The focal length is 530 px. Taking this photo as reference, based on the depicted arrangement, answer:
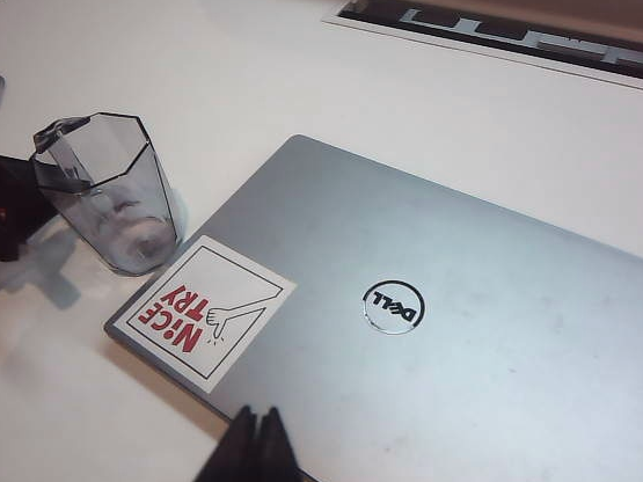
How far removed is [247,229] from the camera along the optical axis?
399 mm

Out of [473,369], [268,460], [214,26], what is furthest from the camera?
[214,26]

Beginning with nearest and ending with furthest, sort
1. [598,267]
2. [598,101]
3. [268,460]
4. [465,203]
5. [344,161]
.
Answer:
[268,460] < [598,267] < [465,203] < [344,161] < [598,101]

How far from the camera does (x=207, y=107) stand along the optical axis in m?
0.538

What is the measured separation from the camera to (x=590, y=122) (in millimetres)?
463

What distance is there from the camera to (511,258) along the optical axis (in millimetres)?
359

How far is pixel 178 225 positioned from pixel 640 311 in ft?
1.100

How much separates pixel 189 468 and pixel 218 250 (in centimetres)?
14.7

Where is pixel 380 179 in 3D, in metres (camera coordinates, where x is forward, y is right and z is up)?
(0.418, 0.047, 0.049)

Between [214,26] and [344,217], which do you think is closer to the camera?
[344,217]

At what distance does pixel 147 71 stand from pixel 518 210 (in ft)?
1.406

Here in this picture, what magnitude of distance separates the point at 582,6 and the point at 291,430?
52.8 cm

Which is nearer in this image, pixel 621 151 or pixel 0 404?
pixel 0 404

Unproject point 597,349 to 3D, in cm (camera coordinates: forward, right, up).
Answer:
(31.4, 16.0, -6.3)

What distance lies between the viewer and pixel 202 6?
0.675 m

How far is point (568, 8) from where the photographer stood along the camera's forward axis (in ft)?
1.861

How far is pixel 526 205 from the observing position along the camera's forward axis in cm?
41.1

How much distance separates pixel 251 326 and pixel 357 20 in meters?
0.423

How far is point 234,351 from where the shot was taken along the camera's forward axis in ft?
1.105

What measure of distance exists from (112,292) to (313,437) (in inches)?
7.79

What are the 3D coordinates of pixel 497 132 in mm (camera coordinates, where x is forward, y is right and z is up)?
(468, 156, 96)

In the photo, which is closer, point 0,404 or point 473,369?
point 473,369

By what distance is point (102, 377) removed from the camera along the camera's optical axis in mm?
357
